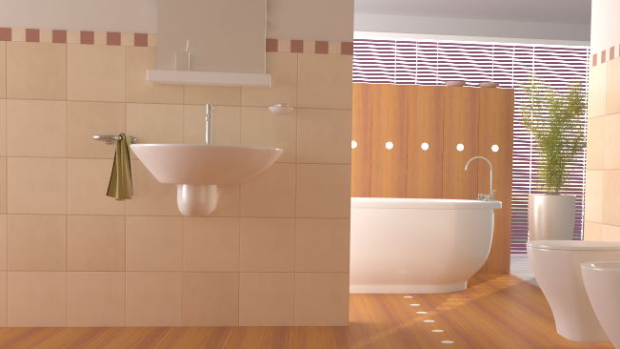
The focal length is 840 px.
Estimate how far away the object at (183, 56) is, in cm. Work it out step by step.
Opposite edges: (187, 39), (187, 71)
Real span ≈ 14.9 cm
Span in pixels = 71 − 39 = 32 px
Depth = focal length × real span ÷ span in pixels = 840 × 14.9 ÷ 32 = 391.1 cm
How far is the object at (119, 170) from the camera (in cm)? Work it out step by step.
Opposite edges: (128, 136), (117, 200)
Real span ≈ 29.4 cm
Span in pixels = √((128 − 117)² + (200 − 136)²) = 65 px
Depth = focal length × real span ÷ span in pixels = 840 × 29.4 ÷ 65 = 379.9 cm
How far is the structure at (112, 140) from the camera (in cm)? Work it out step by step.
Opposite edges: (93, 139), (136, 140)
Real span ≈ 19.8 cm
Span in pixels = √((136 − 93)² + (140 − 139)²) = 43 px
Depth = focal length × real span ÷ span in pixels = 840 × 19.8 ÷ 43 = 386.8 cm
